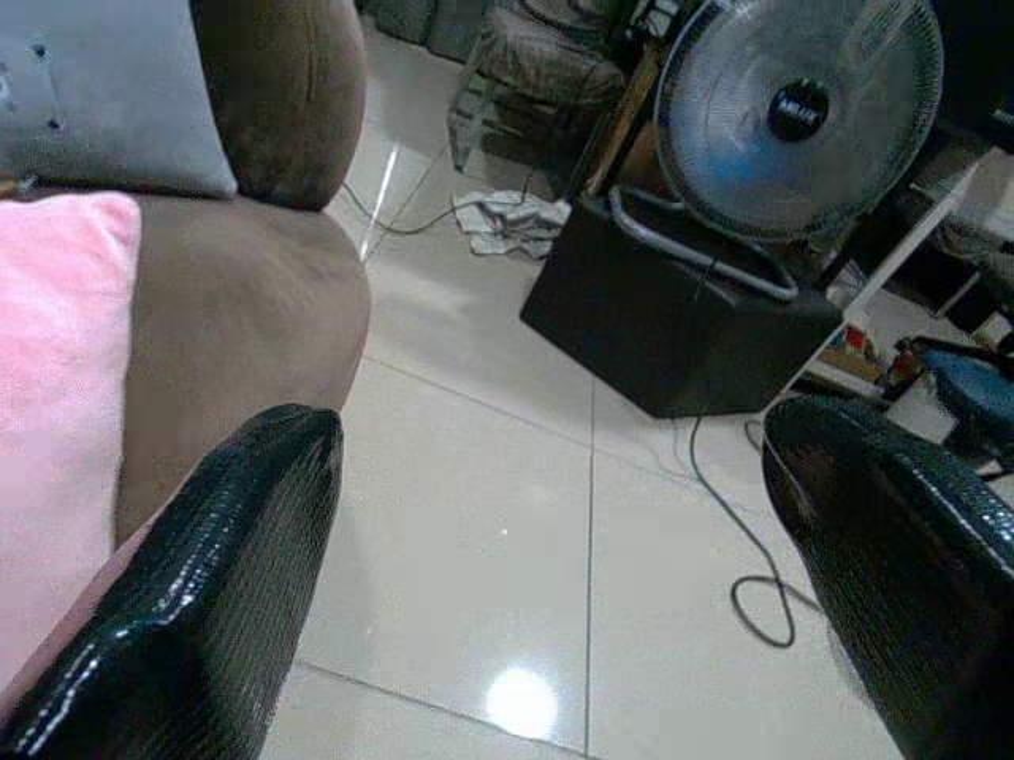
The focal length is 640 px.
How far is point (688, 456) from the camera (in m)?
1.32
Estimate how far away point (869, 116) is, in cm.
111.2
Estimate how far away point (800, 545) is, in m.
0.09
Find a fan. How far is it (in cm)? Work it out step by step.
Position in the image: (792, 113)
Opposite edges: (664, 71), (902, 172)
Size in pixels = √((902 - 664)² + (172 - 71)²) = 259 px
Physical size ≈ 46.7 cm
Distance from the camera = focal length × physical size / size in pixels = 640 × 46.7 / 259 = 115.4 cm
